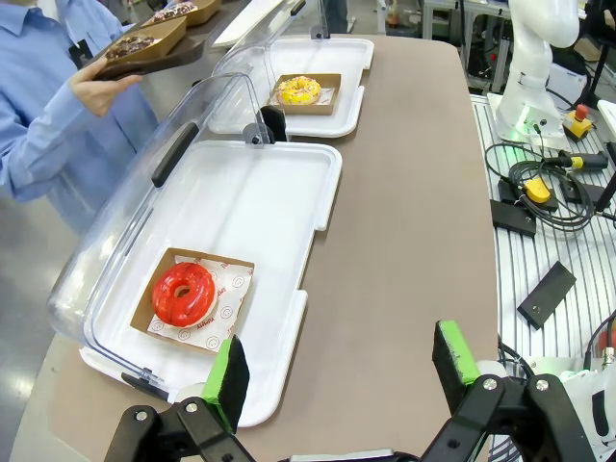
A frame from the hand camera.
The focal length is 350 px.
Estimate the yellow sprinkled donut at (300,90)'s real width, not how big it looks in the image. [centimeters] 9.0
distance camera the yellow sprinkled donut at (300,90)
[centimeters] 69.6
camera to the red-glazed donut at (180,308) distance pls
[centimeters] 41.7
